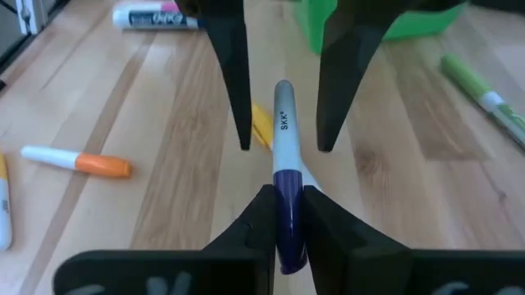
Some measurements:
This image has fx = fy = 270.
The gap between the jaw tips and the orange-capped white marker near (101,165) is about 13 cm.
